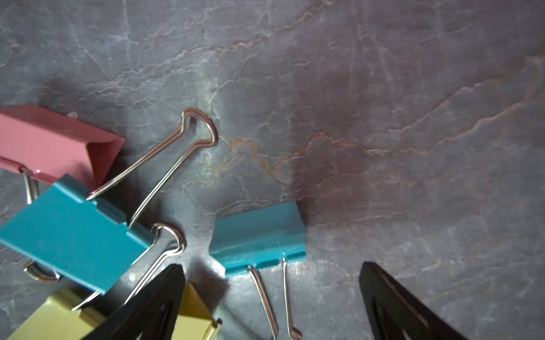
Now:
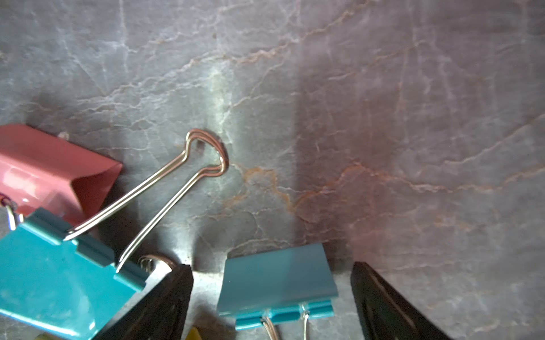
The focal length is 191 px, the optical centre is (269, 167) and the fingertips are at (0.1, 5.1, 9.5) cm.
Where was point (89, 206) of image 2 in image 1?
[98, 173]
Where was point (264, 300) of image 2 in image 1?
[248, 250]
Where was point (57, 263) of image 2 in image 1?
[81, 219]
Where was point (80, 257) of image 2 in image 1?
[99, 214]
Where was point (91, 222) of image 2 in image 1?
[104, 187]
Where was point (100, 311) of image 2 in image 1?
[116, 263]
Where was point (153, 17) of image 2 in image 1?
[151, 16]
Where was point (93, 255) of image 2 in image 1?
[109, 214]
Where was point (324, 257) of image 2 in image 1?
[298, 213]
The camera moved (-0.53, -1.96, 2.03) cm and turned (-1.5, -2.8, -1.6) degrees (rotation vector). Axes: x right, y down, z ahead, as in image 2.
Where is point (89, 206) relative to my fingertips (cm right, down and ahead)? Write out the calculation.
In image 1: (98, 173)
Lens distortion: small
Without the rotation = (98, 173) rotated by (1.5, 2.8, 1.6) degrees = (114, 163)
Parallax in y = 163 - 206 = -43 px
Pixels from centre = 163 - 167 = -4 px
Depth = (focal length × move down - pixels from centre × move ahead) / parallax = (191 × (-1.96) - (-4) × 2.03) / (-43) = (-374.36 - (-8.12)) / (-43) = -366.24 / (-43) = 8.5 cm
Right of the camera = (x - centre x) × depth / focal length = (89 - 269) × 8.5 / 191 = -8.0 cm
Down from the camera = (y - centre y) × depth / focal length = (206 - 167) × 8.5 / 191 = 1.7 cm
Offset = (right, down, depth) - fingertips = (-8.0, 1.7, 8.5) - (0.1, 5.1, 9.5) = (-8.1, -3.4, -1.0) cm
Would closing now pinch that exact spot? no
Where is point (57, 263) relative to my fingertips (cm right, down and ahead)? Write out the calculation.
In image 1: (81, 219)
Lens distortion: small
Without the rotation = (81, 219) rotated by (1.5, 2.8, 1.6) degrees = (98, 207)
Parallax in y = 207 - 263 = -56 px
Pixels from centre = 207 - 167 = 40 px
Depth = (focal length × move down - pixels from centre × move ahead) / parallax = (191 × (-1.96) - 40 × 2.03) / (-56) = (-374.36 - 81.2) / (-56) = -455.56 / (-56) = 8.1 cm
Right of the camera ≈ -9.0 cm
Down from the camera ≈ 3.8 cm
Offset = (right, down, depth) - fingertips = (-9.0, 3.8, 8.1) - (0.1, 5.1, 9.5) = (-9.1, -1.3, -1.4) cm
Would closing now pinch that exact spot? no
